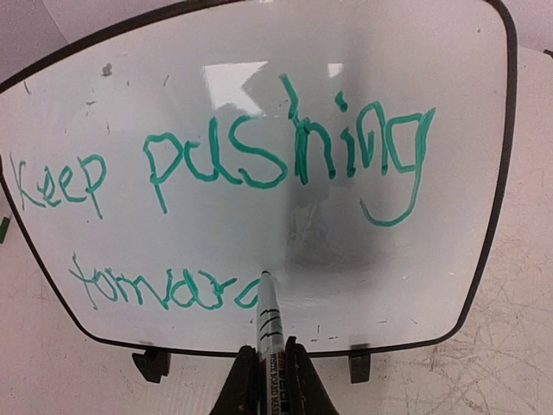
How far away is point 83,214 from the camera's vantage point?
0.15 m

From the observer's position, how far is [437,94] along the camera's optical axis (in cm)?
10.2

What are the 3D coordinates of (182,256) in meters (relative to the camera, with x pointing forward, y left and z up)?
(0.153, 0.047, -0.026)

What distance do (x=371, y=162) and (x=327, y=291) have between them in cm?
7.4

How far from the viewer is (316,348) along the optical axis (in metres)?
0.18

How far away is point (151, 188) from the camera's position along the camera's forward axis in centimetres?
13.6

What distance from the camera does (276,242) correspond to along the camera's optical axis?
0.14 m

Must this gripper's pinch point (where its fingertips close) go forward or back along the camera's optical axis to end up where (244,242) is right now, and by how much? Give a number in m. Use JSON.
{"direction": "forward", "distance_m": 0.051}

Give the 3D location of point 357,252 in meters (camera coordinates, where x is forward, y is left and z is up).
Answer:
(0.141, -0.043, -0.022)

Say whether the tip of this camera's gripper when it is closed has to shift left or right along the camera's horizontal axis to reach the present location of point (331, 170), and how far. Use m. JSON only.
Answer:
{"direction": "right", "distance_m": 0.023}

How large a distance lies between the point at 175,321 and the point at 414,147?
0.564ft

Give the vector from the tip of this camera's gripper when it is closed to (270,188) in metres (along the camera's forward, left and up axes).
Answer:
(0.036, 0.002, 0.060)

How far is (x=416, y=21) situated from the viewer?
0.296 feet

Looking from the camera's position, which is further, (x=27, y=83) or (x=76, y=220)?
(x=76, y=220)

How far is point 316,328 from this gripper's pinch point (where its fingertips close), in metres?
0.08

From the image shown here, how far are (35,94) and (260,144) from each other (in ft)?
0.41

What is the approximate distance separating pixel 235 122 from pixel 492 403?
27.6 centimetres

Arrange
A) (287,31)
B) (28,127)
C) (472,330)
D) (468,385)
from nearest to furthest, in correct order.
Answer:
(287,31) < (28,127) < (468,385) < (472,330)

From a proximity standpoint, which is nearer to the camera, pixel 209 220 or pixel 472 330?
pixel 209 220

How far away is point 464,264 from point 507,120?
0.08 m

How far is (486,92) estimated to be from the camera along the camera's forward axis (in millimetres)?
98

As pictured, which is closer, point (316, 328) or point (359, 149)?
point (359, 149)

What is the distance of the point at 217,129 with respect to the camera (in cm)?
11.9

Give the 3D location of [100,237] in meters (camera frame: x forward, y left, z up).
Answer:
(0.154, 0.099, -0.017)

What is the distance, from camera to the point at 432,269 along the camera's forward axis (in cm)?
14.2

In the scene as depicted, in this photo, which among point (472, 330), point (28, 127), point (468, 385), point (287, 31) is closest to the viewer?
point (287, 31)

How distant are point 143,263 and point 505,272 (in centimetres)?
29.0
